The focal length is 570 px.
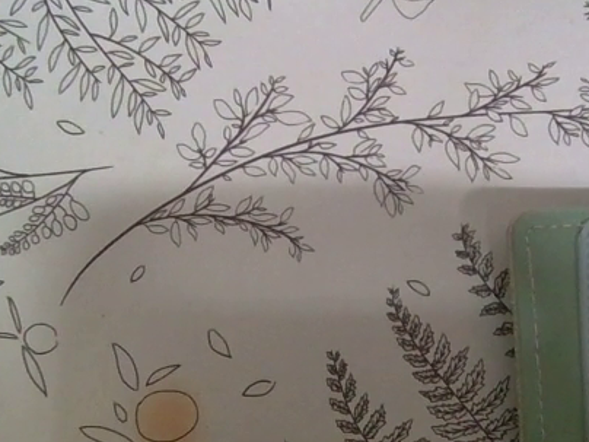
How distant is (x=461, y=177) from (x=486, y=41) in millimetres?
30

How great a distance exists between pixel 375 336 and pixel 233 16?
0.074 metres

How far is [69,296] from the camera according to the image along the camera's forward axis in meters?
0.122

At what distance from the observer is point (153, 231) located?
122mm

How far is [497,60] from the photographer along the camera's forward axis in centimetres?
12.1

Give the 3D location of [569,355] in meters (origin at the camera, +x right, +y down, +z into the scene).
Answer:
(0.054, 0.026, 0.104)

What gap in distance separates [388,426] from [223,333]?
0.039 meters

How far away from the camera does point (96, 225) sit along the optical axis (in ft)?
0.404

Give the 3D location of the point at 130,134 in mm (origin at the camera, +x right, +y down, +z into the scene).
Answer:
(-34, -18, 125)

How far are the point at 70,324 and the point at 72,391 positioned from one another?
14mm

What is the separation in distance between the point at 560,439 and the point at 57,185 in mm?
114

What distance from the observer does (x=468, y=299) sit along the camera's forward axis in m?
0.115

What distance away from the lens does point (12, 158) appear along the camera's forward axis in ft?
0.415

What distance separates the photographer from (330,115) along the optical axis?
0.401ft

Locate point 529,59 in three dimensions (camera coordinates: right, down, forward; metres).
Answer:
(0.051, -0.035, 0.120)

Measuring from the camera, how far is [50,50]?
129mm

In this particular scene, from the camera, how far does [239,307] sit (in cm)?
11.8
